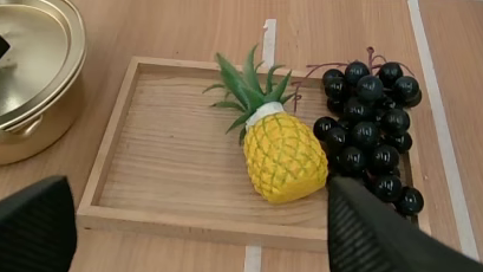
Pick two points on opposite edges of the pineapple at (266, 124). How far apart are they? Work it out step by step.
Physical size ≈ 11.5 cm
Endpoints: (243, 70), (298, 198)
Size in the image = sqrt((298 - 243)^2 + (198 - 70)^2) = 139 px
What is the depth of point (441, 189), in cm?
38.1
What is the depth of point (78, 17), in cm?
39.6
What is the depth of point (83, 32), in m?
0.387
